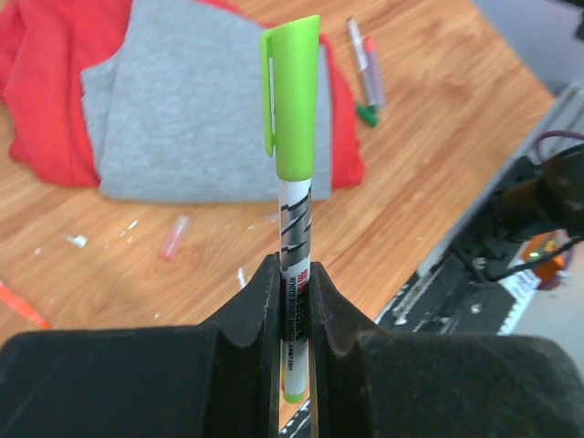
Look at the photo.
What is the depth value of point <443, 42> in inches? Roughly 19.4 in.
Can you tell how far the green cap at <292, 91> is from the camera in inches? Roughly 3.5 in.
Less than 5.4 in from the camera: is that where the pen at <294, 214> is? (yes/no) Yes.
How far is point <484, 315> to the pen at <294, 214> in inches? Roughly 14.3 in.
Quick one: depth of point <547, 195> in inches? Roughly 14.3 in.
Find the difference in distance from the camera, point <509, 151> versus point <404, 325>. In inches, please. Roughly 4.8 in.
